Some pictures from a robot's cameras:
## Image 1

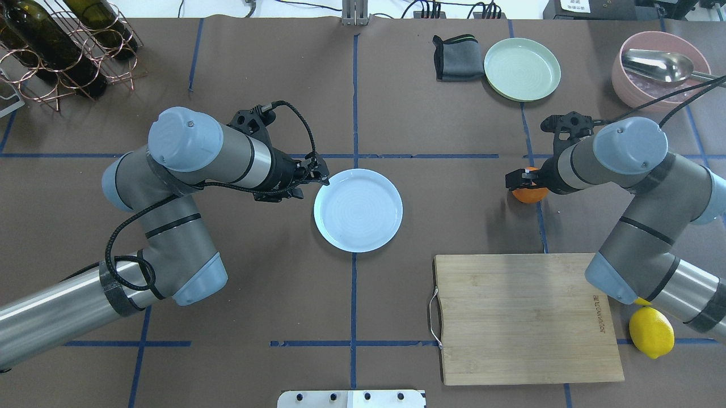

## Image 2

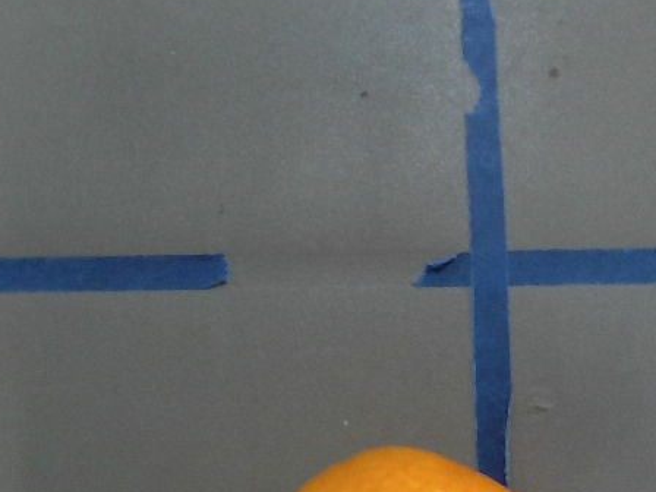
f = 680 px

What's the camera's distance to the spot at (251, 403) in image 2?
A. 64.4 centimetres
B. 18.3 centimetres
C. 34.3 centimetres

B. 18.3 centimetres

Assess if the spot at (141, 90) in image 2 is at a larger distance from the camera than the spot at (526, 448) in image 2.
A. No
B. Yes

B. Yes

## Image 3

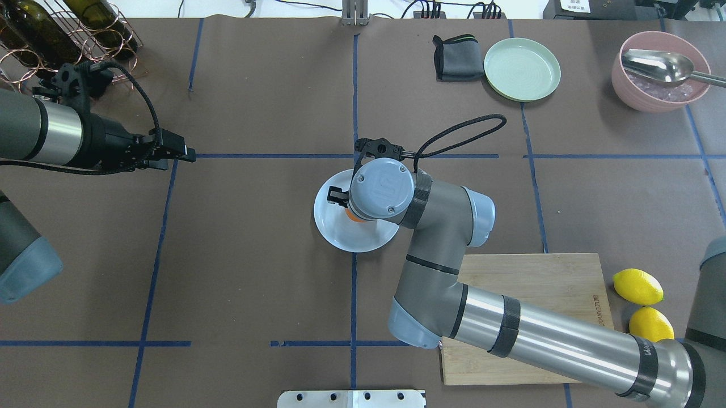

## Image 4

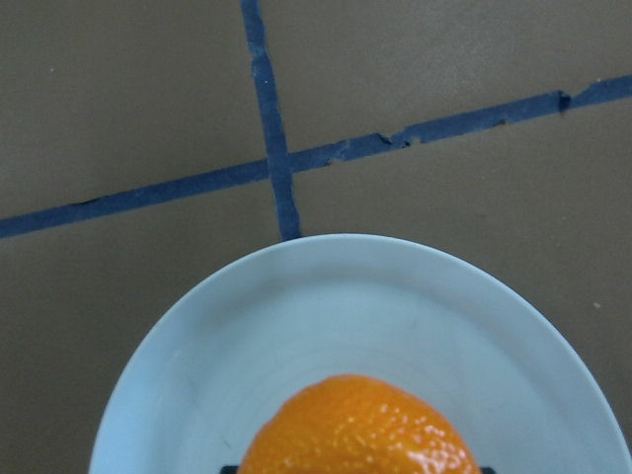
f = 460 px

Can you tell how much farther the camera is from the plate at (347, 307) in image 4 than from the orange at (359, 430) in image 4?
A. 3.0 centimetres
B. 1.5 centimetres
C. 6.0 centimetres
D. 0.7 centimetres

C. 6.0 centimetres

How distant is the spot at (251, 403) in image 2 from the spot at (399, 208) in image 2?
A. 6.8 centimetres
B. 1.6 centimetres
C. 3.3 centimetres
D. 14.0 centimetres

A. 6.8 centimetres

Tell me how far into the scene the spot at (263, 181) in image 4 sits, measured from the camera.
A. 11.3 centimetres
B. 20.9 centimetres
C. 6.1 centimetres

B. 20.9 centimetres

